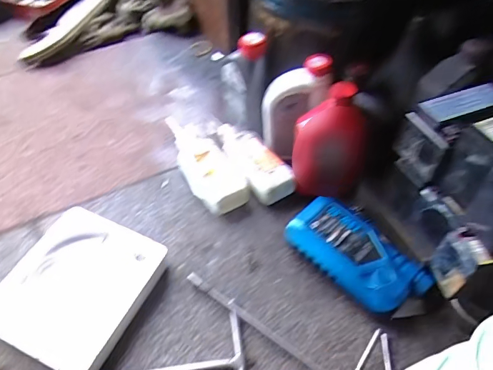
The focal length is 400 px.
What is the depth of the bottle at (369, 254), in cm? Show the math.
Edge pixels: (311, 202), (424, 294)
True size: about 24.8 cm
Size in pixels = sqrt((424 - 311)^2 + (294 - 202)^2) = 146 px
Distance from the camera = focal length * true size / size in pixels = 400 * 24.8 / 146 = 67.9 cm
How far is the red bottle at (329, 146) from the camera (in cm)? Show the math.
Edge pixels: (337, 81), (328, 196)
True size: about 20.7 cm
Size in pixels = sqrt((337 - 328)^2 + (196 - 81)^2) = 115 px
Distance from the camera = focal length * true size / size in pixels = 400 * 20.7 / 115 = 72.0 cm
